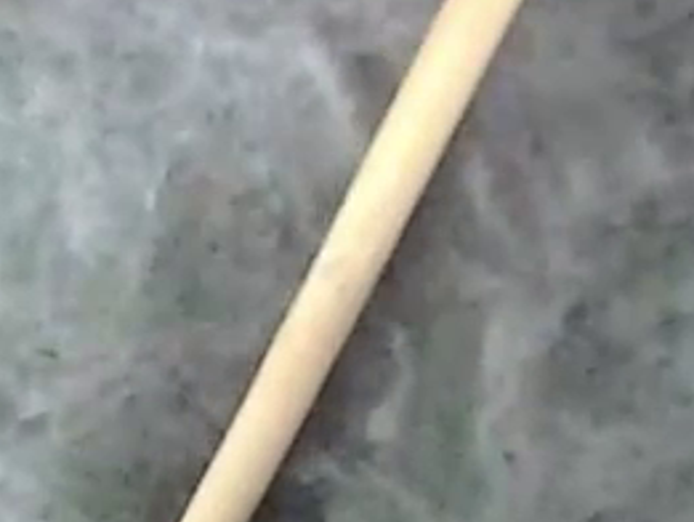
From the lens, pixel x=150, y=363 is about 0.117 m away.
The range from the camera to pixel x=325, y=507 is 0.116 m.
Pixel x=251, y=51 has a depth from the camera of 0.114 m.
